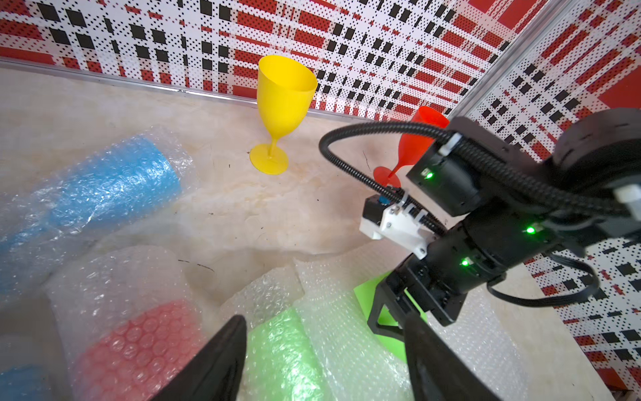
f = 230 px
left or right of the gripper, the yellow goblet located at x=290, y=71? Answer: left
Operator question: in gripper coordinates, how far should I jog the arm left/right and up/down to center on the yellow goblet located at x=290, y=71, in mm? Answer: 52 mm to the left, 95 mm up
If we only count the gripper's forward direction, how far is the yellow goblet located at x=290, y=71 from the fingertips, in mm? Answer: 334 mm
